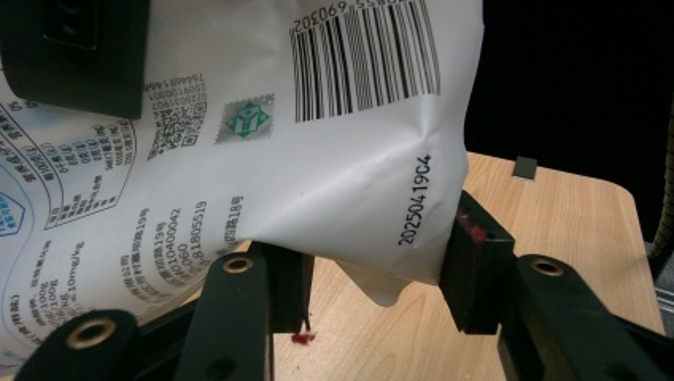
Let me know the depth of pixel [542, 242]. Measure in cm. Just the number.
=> 26.9
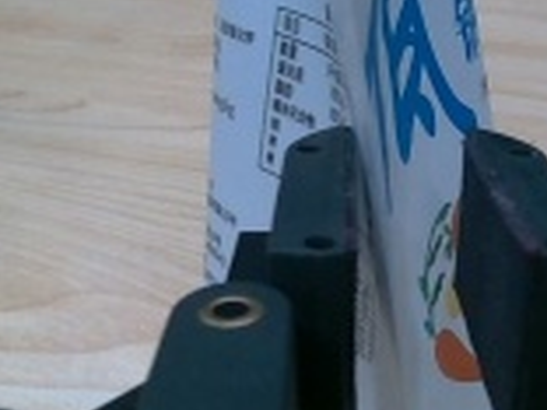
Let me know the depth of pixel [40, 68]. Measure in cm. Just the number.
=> 35.8
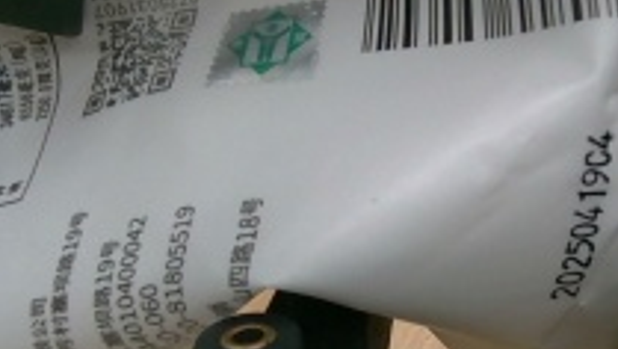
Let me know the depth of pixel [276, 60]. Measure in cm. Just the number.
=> 9.1
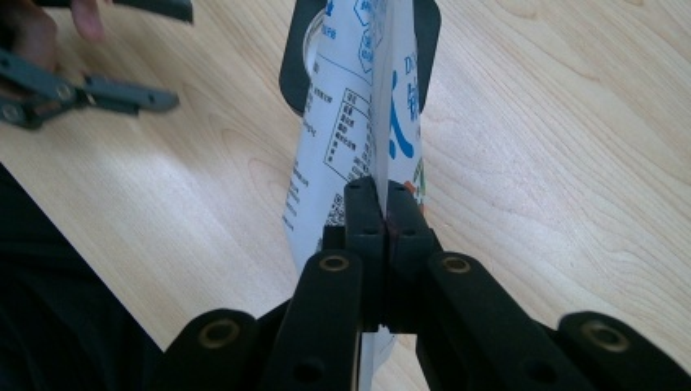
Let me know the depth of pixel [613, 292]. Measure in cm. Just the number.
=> 24.6
